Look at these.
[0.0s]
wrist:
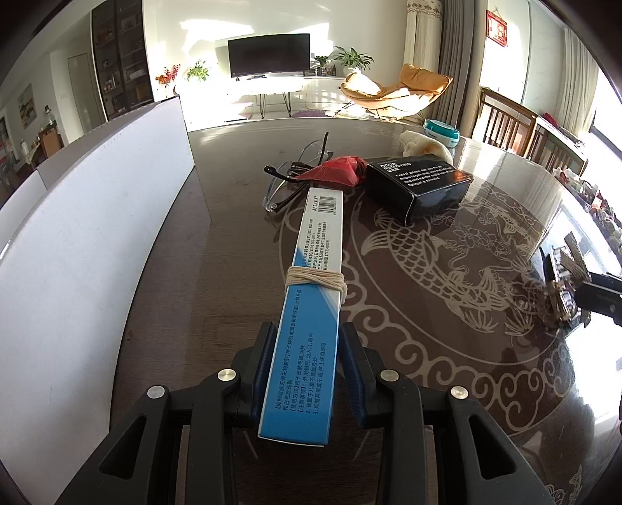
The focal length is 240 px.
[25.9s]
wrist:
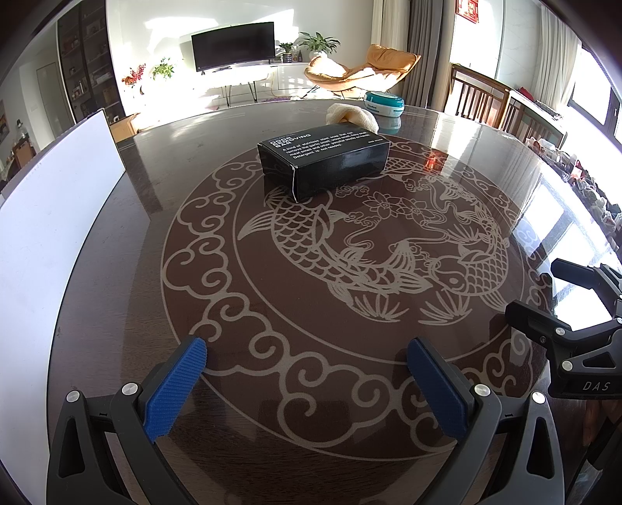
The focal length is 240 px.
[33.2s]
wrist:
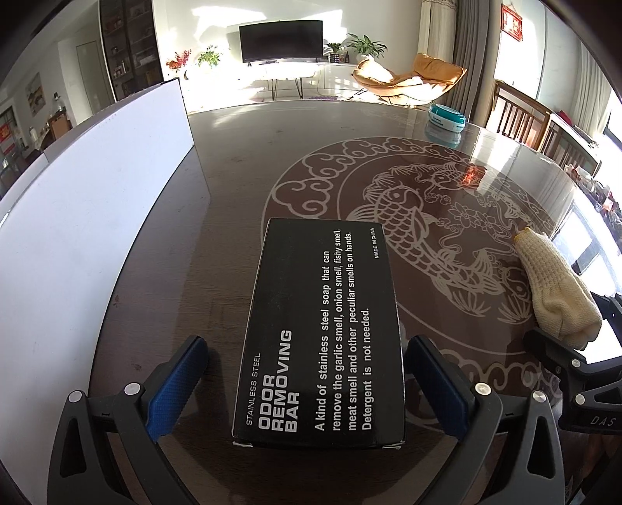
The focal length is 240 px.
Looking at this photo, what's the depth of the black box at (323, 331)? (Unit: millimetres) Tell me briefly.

About 89 mm.

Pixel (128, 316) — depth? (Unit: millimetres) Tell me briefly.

Close to 123 mm.

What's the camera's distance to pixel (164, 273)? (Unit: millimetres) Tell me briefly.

Roughly 143 mm from the viewpoint.

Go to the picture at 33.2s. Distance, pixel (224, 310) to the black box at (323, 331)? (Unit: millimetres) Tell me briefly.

Roughly 65 mm in a straight line.

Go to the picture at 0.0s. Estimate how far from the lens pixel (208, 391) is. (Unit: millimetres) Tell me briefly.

It's about 67 mm away.

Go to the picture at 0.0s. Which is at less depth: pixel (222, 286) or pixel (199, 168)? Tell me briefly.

Pixel (222, 286) is closer.

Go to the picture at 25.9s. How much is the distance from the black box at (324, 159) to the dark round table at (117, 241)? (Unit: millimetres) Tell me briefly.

That's roughly 186 mm.

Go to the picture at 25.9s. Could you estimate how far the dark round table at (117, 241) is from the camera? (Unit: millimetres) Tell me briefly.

Close to 161 mm.

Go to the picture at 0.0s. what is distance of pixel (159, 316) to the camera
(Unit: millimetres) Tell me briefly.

Roughly 135 mm.

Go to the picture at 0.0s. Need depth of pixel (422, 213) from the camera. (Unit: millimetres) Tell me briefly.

It's roughly 185 mm from the lens.

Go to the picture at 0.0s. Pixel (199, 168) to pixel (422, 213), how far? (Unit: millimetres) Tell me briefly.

About 262 mm apart.

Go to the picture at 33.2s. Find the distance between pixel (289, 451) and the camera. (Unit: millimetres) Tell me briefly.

84 mm from the camera.

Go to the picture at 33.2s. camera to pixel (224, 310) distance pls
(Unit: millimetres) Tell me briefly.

That's 127 mm.

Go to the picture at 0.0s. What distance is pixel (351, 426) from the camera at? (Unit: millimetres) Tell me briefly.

About 97 mm from the camera.

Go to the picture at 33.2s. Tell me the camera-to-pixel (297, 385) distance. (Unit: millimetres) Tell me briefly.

Roughly 75 mm.

